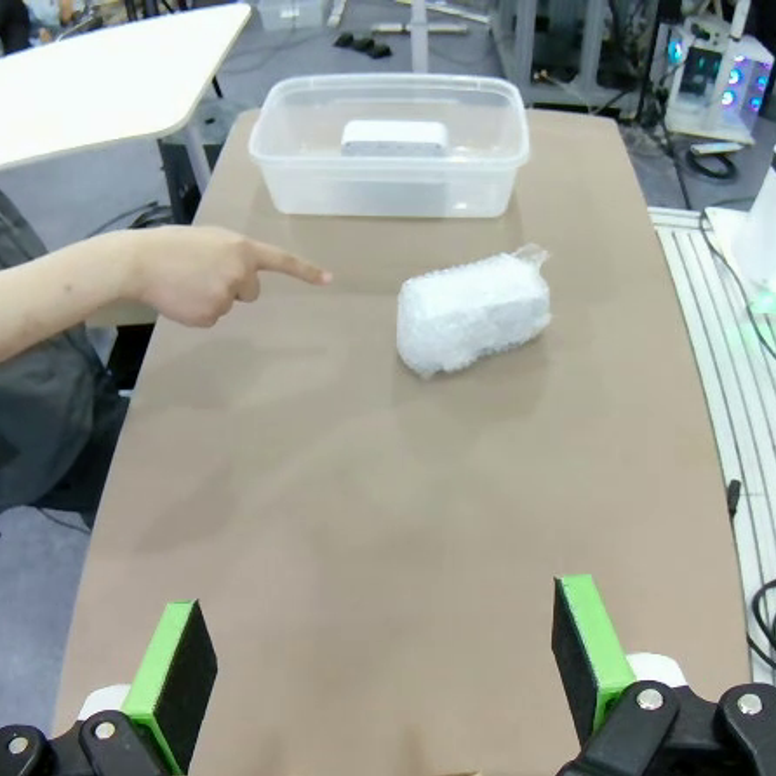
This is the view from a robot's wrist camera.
1. Hey, how wide's the bubble-wrapped clock at pixel column 472, row 314?
A: 367 mm
B: 91 mm
C: 736 mm
D: 183 mm
B
2. What's the depth to the bare white clock at pixel column 394, row 138?
A: 2183 mm
B: 3782 mm
C: 1260 mm
D: 728 mm
D
3. How much does the bubble-wrapped clock at pixel column 472, row 314 measure along its longest side?
A: 35 mm
B: 94 mm
C: 57 mm
D: 154 mm
D
